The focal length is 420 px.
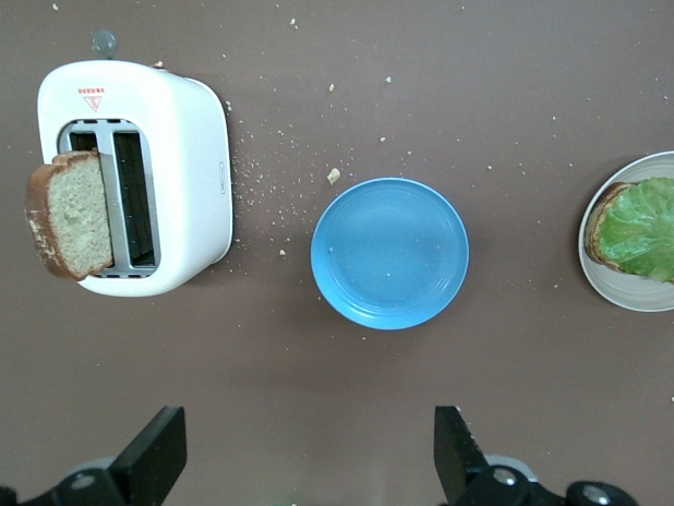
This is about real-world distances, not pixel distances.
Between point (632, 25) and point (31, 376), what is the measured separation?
0.929m

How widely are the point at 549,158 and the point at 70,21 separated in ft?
1.985

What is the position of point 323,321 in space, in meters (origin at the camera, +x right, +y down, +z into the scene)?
(-0.019, 0.094, 0.586)

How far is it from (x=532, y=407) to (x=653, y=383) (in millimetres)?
165

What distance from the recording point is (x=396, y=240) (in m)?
0.546

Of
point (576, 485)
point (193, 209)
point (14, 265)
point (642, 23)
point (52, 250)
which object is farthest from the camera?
point (14, 265)

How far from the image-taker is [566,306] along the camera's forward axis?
560mm

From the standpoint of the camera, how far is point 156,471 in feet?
0.413

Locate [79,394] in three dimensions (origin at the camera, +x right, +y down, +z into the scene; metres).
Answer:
(-0.394, 0.216, 0.640)

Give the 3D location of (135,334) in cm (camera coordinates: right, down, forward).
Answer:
(-29.1, 11.8, 60.9)

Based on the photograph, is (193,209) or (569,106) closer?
(193,209)

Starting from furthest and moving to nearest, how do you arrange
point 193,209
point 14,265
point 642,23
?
point 14,265
point 642,23
point 193,209

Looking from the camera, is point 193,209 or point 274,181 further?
point 274,181

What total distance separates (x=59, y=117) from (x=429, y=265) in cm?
43.0

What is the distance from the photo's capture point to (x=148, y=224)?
0.429m

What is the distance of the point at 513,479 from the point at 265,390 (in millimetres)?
559

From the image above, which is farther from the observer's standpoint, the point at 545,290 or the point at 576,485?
the point at 545,290

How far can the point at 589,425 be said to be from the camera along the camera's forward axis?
0.601 meters

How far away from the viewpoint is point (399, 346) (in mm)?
589

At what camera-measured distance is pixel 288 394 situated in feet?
2.028

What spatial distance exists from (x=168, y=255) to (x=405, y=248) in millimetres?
288

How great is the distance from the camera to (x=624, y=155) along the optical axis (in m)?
0.509

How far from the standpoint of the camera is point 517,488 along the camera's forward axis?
0.098m
